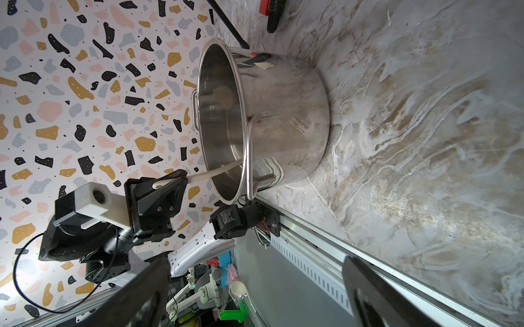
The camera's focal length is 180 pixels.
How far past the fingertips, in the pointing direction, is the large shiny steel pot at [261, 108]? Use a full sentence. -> Along the tool axis, the large shiny steel pot at [261, 108] sits beyond the tool tip by 17.9 cm.
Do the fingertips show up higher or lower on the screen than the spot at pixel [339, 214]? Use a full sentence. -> In the picture, the fingertips appear lower than the spot at pixel [339, 214].
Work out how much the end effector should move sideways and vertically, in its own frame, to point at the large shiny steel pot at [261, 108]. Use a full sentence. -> In the end effector's frame, pointing the fingers straight at the large shiny steel pot at [261, 108] calls for a shift of 0.2 cm right and 4.0 cm up.
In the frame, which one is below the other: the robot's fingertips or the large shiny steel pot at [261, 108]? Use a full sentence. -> In the frame, the robot's fingertips are below the large shiny steel pot at [261, 108].
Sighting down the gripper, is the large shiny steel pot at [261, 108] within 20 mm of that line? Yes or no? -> No
